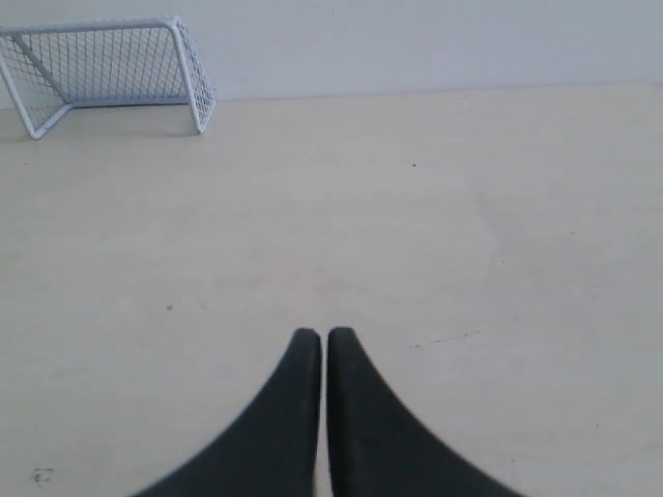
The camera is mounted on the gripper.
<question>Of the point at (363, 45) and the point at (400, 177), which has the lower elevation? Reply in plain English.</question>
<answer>The point at (400, 177) is lower.</answer>
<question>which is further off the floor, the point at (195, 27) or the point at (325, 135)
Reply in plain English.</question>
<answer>The point at (195, 27) is higher.</answer>
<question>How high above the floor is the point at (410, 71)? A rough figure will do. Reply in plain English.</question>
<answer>It's 3 centimetres up.</answer>
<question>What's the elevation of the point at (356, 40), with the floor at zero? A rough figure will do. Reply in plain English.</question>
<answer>It's 7 centimetres up.</answer>
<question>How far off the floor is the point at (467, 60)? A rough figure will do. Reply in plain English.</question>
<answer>Its height is 4 centimetres.</answer>
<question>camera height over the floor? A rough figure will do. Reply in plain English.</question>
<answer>The camera is at 27 centimetres.</answer>
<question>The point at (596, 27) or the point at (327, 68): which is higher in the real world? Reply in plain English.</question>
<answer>The point at (596, 27) is higher.</answer>
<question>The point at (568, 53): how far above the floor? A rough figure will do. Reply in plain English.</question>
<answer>It's 4 centimetres up.</answer>
